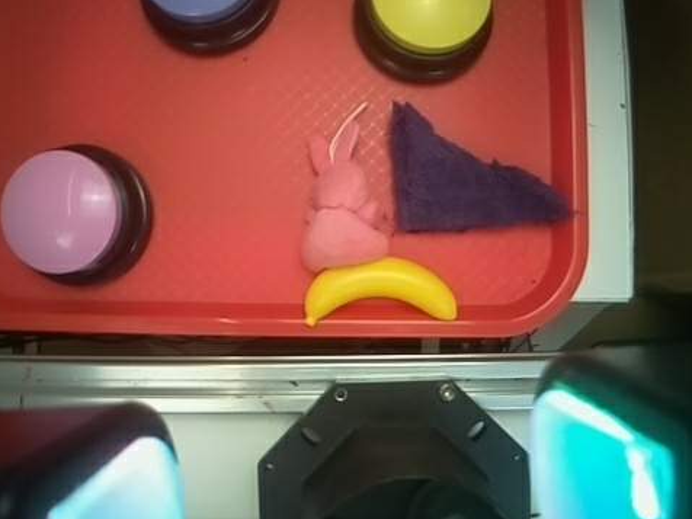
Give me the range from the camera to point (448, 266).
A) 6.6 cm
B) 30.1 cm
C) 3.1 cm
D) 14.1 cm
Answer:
B
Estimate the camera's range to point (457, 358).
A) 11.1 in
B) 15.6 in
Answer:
A
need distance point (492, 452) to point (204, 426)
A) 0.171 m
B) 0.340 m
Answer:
A
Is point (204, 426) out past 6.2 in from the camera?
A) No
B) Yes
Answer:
B
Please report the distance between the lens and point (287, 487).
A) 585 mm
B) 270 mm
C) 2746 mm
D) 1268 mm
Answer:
B
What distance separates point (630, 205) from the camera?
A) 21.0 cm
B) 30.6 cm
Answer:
B
